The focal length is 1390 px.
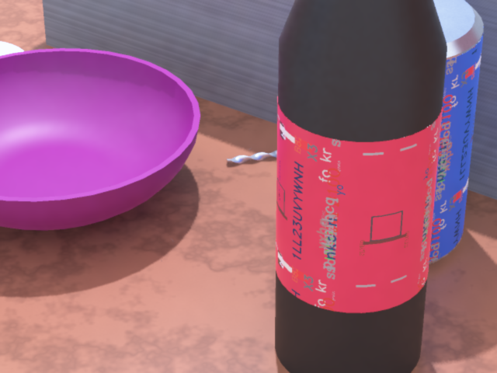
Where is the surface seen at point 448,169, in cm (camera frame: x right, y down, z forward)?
(8.5, -0.7, 58.7)

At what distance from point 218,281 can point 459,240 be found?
0.361 feet

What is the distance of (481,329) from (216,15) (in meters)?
0.227

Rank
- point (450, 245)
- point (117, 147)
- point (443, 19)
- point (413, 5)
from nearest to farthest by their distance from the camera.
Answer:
point (413, 5)
point (443, 19)
point (450, 245)
point (117, 147)

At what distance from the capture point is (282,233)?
52.6cm

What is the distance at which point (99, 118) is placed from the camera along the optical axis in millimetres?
704

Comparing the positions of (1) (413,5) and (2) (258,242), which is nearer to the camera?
(1) (413,5)

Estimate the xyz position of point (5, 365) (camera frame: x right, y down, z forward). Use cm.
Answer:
(-9.8, 7.2, 55.9)

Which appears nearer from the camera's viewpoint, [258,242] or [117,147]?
[258,242]

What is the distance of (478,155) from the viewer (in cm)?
65.5

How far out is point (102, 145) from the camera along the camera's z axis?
2.276 ft

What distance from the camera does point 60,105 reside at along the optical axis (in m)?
0.709

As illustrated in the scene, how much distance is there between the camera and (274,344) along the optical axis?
57.0 cm

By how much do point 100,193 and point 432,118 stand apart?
0.168 meters

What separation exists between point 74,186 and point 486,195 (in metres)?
0.196

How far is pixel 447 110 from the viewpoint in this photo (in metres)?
0.569

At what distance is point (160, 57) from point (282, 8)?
0.092 meters

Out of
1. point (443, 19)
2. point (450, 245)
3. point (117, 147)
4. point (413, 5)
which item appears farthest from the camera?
point (117, 147)

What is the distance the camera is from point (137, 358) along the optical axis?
1.846 ft

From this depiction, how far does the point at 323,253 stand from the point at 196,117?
6.25 inches

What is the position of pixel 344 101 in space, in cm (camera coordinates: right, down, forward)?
(3.3, -2.9, 47.5)

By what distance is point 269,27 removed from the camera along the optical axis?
69.3cm
